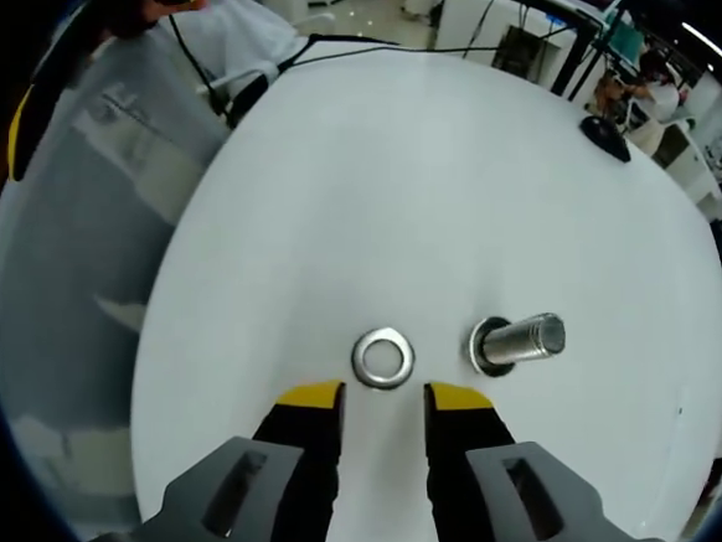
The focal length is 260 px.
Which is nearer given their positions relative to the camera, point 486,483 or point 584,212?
point 486,483

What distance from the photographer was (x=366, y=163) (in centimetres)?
19.1

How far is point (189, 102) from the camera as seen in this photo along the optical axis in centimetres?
17.6

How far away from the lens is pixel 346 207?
17.6 cm

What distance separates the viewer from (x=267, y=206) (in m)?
0.178

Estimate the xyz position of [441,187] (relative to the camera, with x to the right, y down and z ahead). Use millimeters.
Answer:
(59, -62, 183)

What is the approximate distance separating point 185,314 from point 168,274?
0.038m

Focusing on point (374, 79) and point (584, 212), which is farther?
point (374, 79)

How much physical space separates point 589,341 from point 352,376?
6.95 inches

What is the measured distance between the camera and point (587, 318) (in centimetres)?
14.4

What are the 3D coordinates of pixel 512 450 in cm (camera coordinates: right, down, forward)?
(3.9, 4.8, 4.9)

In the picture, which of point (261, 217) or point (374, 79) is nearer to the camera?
point (261, 217)

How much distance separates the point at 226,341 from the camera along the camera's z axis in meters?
0.145

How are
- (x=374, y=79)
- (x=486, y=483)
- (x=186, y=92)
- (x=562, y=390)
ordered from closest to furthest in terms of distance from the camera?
(x=486, y=483) → (x=562, y=390) → (x=186, y=92) → (x=374, y=79)

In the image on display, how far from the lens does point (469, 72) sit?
0.847 ft

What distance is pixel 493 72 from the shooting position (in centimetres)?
26.6

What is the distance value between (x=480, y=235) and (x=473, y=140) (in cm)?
10.2

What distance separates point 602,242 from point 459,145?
0.165 meters

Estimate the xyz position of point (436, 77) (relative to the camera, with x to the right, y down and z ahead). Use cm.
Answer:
(8.7, -23.5, 24.7)

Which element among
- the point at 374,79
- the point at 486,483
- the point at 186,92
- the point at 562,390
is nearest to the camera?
the point at 486,483

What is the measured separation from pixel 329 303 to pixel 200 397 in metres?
0.107

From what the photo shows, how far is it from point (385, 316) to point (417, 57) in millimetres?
347

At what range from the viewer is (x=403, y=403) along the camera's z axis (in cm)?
13.2
